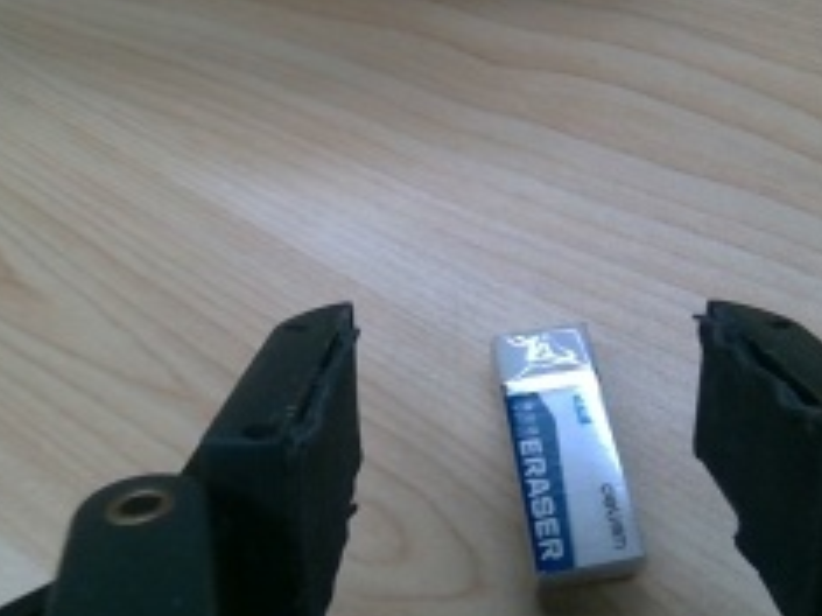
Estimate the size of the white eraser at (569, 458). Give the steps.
Actual size ≈ 4.2 cm
Edge pixels: (545, 330), (592, 577)
Size in pixels = √((592 − 545)² + (577 − 330)²) = 251 px
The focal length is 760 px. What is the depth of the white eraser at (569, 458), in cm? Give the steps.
Distance = focal length × actual size ÷ size in pixels = 760 × 4.2 ÷ 251 = 12.7 cm
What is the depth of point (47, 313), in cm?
15.9
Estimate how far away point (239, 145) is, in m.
0.180
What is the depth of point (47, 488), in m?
0.140
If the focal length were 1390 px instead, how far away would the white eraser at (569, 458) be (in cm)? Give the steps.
Distance = focal length × actual size ÷ size in pixels = 1390 × 4.2 ÷ 251 = 23.3 cm
